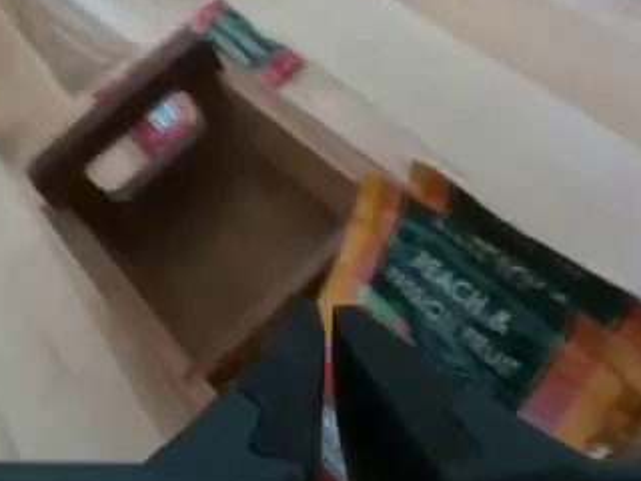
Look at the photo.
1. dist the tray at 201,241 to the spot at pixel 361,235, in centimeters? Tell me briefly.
Somewhere around 9.2 cm.
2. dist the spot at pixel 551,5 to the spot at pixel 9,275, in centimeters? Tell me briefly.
Somewhere around 23.5 cm.
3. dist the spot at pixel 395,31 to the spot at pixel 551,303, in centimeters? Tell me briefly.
Somewhere around 16.5 cm.
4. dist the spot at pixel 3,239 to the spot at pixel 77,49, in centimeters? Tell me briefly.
Somewhere around 10.8 cm.
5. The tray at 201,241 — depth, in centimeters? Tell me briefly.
Looks like 23.0 cm.
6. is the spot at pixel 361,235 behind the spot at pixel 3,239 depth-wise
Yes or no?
no
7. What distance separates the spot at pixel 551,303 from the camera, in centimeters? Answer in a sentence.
Its depth is about 13.3 cm.
